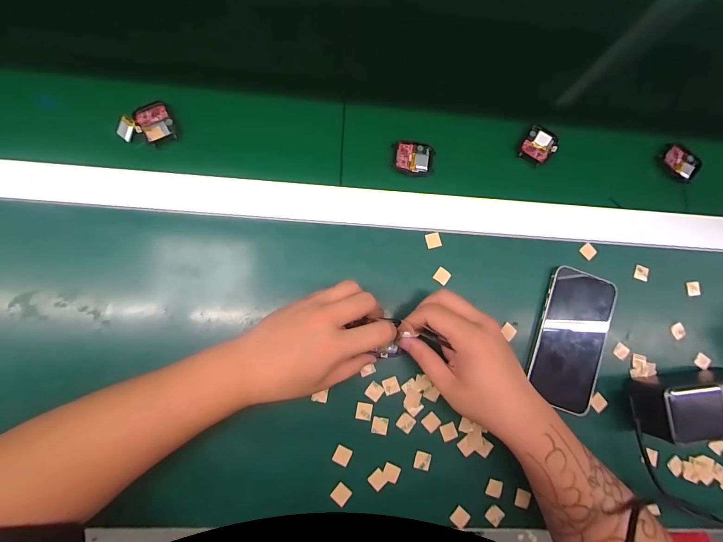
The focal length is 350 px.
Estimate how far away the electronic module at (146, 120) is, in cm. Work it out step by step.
Opposite edges: (116, 128), (176, 127)
Actual size across the line of sight ≈ 6.2 cm
Size in the image = sqrt((176 - 116)^2 + (128 - 127)^2) = 60 px
Distance = focal length * actual size / size in the image = 350 * 6.2 / 60 = 36.2 cm
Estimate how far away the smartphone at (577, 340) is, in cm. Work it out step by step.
Opposite edges: (587, 273), (554, 407)
Actual size across the line of sight ≈ 14.7 cm
Size in the image = sqrt((587 - 554)^2 + (407 - 273)^2) = 138 px
Distance = focal length * actual size / size in the image = 350 * 14.7 / 138 = 37.3 cm
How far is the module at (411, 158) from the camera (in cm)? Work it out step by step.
Opposite edges: (393, 158), (433, 158)
Actual size across the line of sight ≈ 4.4 cm
Size in the image = 433 - 393 = 40 px
Distance = focal length * actual size / size in the image = 350 * 4.4 / 40 = 38.5 cm
